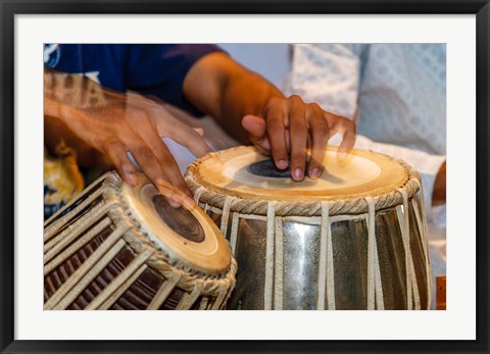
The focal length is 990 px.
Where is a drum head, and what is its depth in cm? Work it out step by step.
Position in the image: (280, 184)
Edge pixels: (194, 173), (406, 178)
Size in the image = √((406 − 194)² + (178 − 173)²) = 212 px
Real size ≈ 22.9 cm
Depth = focal length × real size / size in the image = 990 × 22.9 / 212 = 106.9 cm
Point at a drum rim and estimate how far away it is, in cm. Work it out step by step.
Position in the image: (301, 205)
Edge pixels: (191, 191), (413, 195)
Size in the image = √((413 − 191)² + (195 − 191)²) = 222 px
Real size ≈ 22.9 cm
Depth = focal length × real size / size in the image = 990 × 22.9 / 222 = 102.1 cm
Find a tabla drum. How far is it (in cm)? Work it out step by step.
Position in the image: (319, 231)
Edge pixels: (194, 196), (429, 261)
Size in the image = √((429 − 194)² + (261 − 196)²) = 244 px
Real size ≈ 25.5 cm
Depth = focal length × real size / size in the image = 990 × 25.5 / 244 = 103.5 cm
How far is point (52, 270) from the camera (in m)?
1.026
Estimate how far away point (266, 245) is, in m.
1.025
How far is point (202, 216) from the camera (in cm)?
103.3
